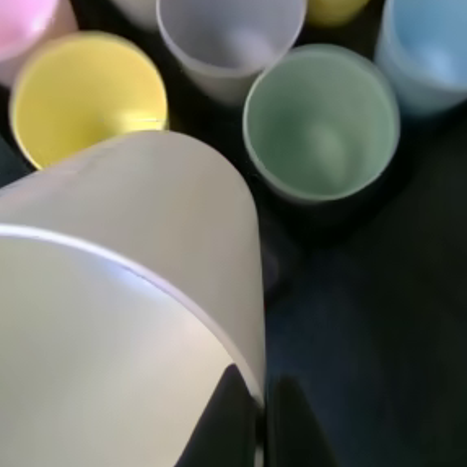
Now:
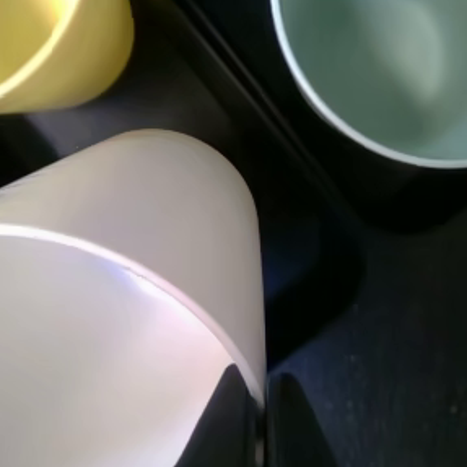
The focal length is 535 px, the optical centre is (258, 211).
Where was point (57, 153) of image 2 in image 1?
hidden
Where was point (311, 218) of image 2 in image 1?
[271, 255]
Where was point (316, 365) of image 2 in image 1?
[280, 346]
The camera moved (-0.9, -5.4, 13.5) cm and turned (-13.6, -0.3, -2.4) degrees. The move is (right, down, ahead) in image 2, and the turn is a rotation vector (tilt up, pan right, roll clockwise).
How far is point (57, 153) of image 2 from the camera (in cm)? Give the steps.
Same point in image 1: hidden, so can't triangulate
Depth by eye ≈ 19.1 cm
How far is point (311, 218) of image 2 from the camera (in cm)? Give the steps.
Same point in image 1: (271, 255)
Lens distortion: small
Corrected for the turn = (271, 255) rotated by (13.6, 0.3, 2.4) degrees = (275, 128)
Shift in y = 128 − 218 = -90 px
Pixels from centre = 128 − 211 = -83 px
Depth = (focal length × move down − pixels from centre × move ahead) ÷ shift = (535 × (-5.4) − (-83) × 13.5) ÷ (-90) = (-2889 − (-1120.5)) ÷ (-90) = -1768.5 ÷ (-90) = 19.6 cm
